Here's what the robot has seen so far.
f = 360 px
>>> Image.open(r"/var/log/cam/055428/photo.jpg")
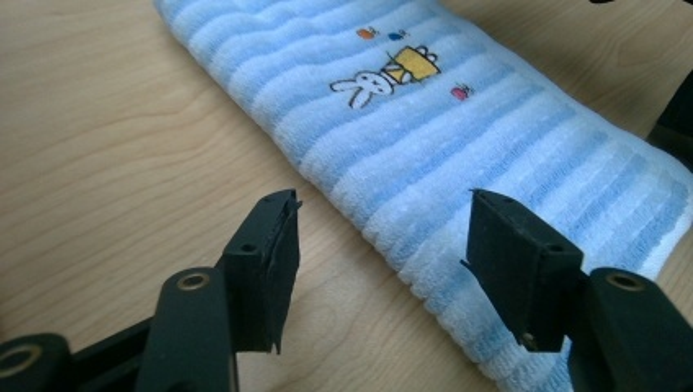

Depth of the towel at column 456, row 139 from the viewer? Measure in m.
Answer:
0.150 m
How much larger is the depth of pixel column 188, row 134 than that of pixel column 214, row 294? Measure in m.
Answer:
0.100 m
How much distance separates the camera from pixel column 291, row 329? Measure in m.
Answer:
0.121 m
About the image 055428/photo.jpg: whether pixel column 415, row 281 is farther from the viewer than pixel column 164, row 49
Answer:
No
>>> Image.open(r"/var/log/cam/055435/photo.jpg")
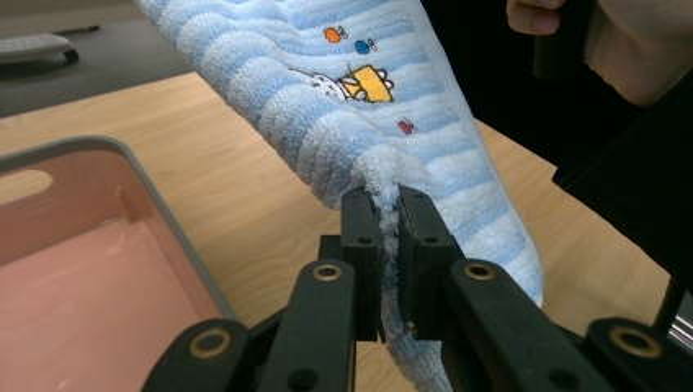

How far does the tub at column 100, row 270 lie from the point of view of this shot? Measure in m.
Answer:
0.285 m
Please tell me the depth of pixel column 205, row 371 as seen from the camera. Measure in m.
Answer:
0.049 m
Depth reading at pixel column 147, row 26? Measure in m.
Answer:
1.886 m
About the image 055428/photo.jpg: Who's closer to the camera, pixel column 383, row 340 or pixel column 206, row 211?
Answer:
Pixel column 383, row 340
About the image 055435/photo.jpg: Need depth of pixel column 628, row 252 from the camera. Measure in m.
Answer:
0.366 m
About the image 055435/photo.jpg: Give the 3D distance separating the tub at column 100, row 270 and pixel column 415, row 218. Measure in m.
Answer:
0.297 m
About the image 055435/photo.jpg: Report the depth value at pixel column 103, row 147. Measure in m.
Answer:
0.271 m
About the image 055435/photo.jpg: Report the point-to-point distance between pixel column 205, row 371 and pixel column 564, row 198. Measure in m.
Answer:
0.460 m
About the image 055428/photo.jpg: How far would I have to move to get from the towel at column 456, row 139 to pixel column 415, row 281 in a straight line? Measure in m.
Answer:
0.065 m
